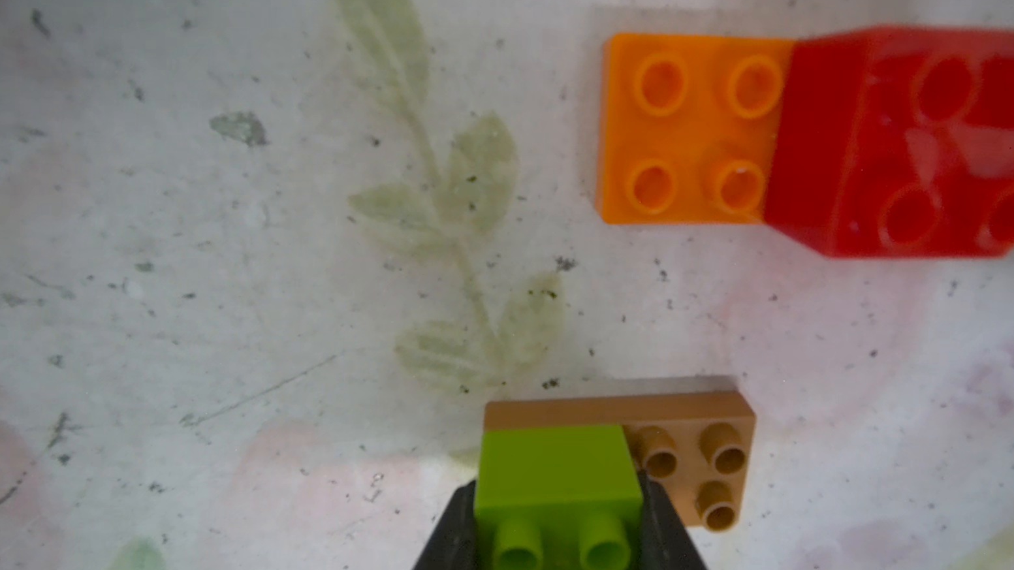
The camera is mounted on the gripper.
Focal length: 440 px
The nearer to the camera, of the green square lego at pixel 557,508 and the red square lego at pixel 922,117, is the red square lego.
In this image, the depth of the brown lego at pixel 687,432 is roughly four inches.
